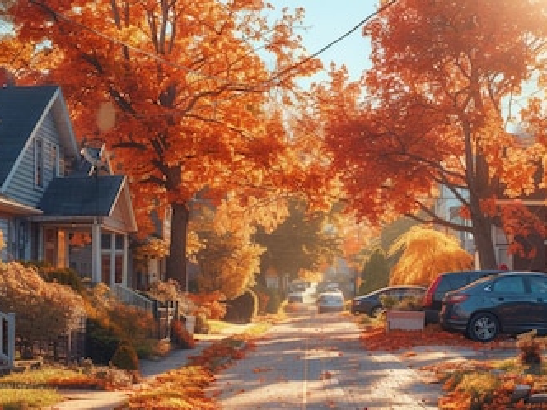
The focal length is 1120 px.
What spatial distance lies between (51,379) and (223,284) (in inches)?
1258

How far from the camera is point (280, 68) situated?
36.5m

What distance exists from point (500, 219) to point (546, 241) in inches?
242

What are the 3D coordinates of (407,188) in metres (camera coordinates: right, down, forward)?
(4.31, -0.53, 35.76)

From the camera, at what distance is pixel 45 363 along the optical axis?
20.1 metres

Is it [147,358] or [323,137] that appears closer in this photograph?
[147,358]

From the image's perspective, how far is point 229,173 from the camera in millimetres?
36499

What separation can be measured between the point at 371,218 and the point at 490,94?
220 inches

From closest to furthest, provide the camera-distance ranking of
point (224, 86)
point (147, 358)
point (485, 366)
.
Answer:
point (485, 366)
point (147, 358)
point (224, 86)

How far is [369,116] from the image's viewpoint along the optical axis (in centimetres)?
3542

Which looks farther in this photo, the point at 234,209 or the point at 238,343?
the point at 234,209

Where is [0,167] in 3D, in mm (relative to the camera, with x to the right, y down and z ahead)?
(-6484, -902, 26808)

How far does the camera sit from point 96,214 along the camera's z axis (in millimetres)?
28339

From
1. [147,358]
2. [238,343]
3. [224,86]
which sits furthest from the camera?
[224,86]

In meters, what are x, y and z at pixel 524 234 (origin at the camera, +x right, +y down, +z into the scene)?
(8.36, 0.99, 36.95)

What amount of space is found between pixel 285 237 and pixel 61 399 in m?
57.8

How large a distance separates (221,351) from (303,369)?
567 cm

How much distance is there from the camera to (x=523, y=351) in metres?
17.7

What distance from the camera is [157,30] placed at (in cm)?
3610

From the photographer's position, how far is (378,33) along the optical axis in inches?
1393

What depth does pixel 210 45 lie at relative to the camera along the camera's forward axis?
3461 centimetres

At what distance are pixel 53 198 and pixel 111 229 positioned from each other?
77.7 inches

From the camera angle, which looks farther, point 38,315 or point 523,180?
point 523,180
